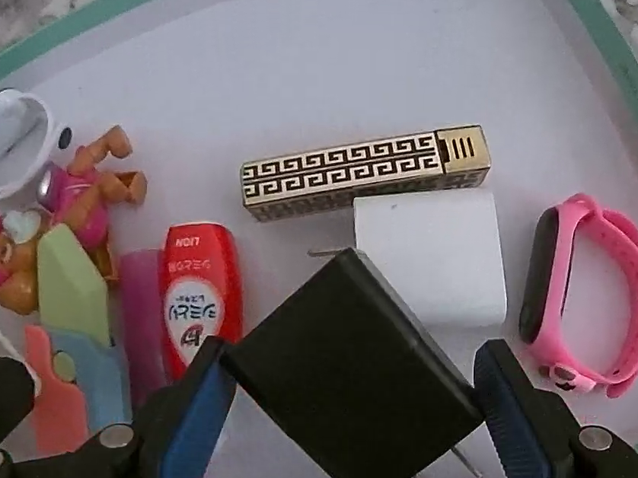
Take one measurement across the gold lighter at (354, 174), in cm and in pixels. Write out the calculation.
Real span ≈ 7.9 cm
Opposite edges: (241, 193), (488, 152)
Span in pixels = √((488 - 241)² + (193 - 152)²) = 250 px
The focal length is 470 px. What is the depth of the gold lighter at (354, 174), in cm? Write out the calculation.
Distance = focal length · real span / span in pixels = 470 · 7.9 / 250 = 14.9 cm
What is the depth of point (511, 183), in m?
0.161
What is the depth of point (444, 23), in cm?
18.0
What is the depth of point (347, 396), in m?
0.096
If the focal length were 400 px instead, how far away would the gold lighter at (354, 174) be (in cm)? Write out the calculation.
Distance = focal length · real span / span in pixels = 400 · 7.9 / 250 = 12.6 cm
